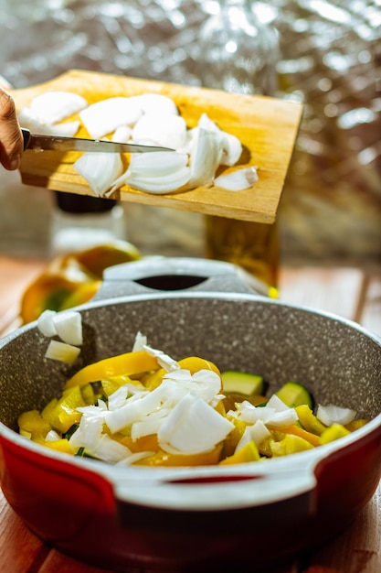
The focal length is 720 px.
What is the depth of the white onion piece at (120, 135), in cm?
94.5
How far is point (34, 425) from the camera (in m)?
0.794
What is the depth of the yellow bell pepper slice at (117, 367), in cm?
81.1
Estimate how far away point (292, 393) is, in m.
0.864
